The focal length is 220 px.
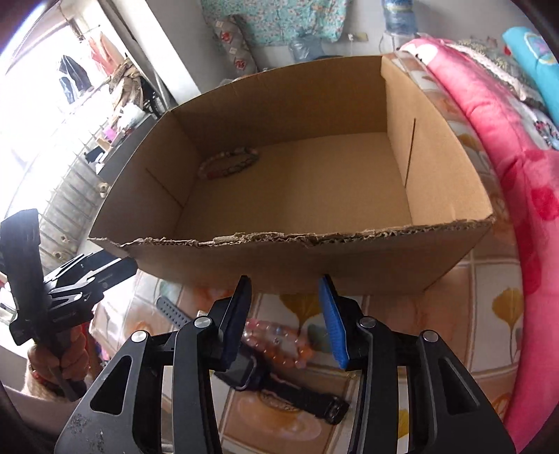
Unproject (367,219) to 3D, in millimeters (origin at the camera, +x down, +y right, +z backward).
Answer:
(-9, 78, -192)

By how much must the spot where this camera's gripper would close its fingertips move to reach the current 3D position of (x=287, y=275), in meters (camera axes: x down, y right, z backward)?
(-0.009, 0.000, 0.001)

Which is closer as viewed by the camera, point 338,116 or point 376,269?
point 376,269

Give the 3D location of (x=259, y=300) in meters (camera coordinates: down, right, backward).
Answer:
(0.066, -0.024, -0.191)

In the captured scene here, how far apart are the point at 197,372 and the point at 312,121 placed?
0.282 metres

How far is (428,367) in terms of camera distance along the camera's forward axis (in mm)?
48

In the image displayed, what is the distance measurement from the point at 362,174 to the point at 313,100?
0.361 feet

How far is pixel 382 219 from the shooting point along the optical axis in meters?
0.188

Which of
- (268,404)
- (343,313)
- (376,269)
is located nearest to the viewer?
(343,313)

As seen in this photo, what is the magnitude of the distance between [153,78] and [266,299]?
6.339 ft

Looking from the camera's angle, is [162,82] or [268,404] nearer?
[268,404]

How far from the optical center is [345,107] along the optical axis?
0.228m

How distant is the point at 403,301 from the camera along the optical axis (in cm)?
14.9

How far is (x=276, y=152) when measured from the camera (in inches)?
11.15

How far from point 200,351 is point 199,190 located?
0.274m

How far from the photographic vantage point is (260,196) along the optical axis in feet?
0.819

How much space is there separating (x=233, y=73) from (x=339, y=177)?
1.890 meters

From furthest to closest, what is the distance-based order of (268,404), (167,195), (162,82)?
1. (162,82)
2. (167,195)
3. (268,404)

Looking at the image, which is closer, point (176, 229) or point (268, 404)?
point (268, 404)

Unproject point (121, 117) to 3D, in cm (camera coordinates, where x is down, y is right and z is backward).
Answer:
(-89.3, -130.6, -115.6)

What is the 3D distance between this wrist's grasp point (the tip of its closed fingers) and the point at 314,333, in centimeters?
6.4

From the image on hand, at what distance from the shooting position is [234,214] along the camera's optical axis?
0.249 metres

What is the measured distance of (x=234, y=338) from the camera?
0.259 feet

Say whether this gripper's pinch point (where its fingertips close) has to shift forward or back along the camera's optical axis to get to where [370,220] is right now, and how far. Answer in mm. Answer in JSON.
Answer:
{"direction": "forward", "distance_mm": 62}

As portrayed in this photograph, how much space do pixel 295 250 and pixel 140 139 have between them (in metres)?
1.519

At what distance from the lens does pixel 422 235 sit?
71mm

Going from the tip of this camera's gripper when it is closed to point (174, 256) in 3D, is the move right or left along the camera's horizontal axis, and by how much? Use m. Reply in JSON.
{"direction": "left", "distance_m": 0.073}
